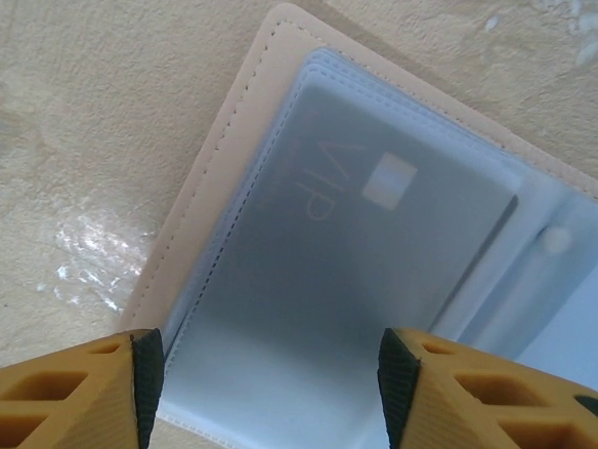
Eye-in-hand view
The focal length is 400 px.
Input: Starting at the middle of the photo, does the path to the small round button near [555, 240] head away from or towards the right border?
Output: Towards
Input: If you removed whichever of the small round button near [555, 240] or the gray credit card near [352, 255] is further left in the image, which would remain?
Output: The small round button
